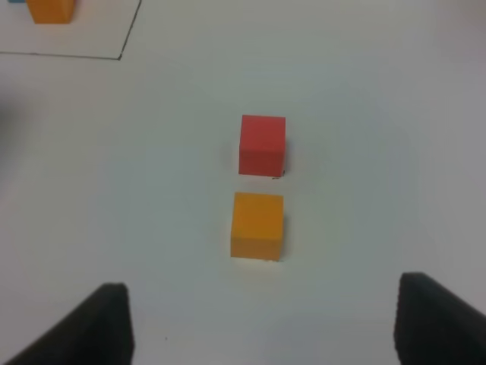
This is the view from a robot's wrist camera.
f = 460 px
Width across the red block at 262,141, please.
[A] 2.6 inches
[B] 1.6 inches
B
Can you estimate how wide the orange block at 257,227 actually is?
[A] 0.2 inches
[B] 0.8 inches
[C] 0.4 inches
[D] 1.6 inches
D
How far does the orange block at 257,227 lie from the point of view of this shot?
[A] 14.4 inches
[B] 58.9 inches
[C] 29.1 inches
A
